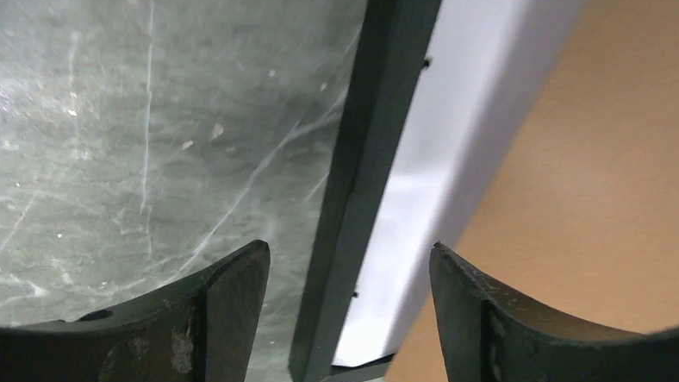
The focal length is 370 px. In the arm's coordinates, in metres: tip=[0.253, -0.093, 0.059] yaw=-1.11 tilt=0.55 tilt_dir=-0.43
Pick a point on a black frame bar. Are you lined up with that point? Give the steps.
Black frame bar: at (400, 16)
Going straight down, the gripper lands at: (308, 189)
Gap right in the picture ≈ 0.034 m
Gap up in the picture ≈ 0.080 m
Picture right, in the arm's axes = (cos(yaw), sin(yaw)) = (cos(-1.11), sin(-1.11)) = (0.445, -0.896)
Picture up, in the arm's axes = (-sin(yaw), cos(yaw)) = (0.896, 0.445)
Move = gap right * picture right + gap up * picture up = 0.034 * (0.445, -0.896) + 0.080 * (0.896, 0.445) = (0.087, 0.005) m
Target = tip + move = (0.253, -0.093) + (0.087, 0.005) = (0.340, -0.088) m
Length of the move = sqrt(0.087^2 + 0.005^2) = 0.087 m
Lined up (within 0.02 m)? 0.087 >= 0.02, so no
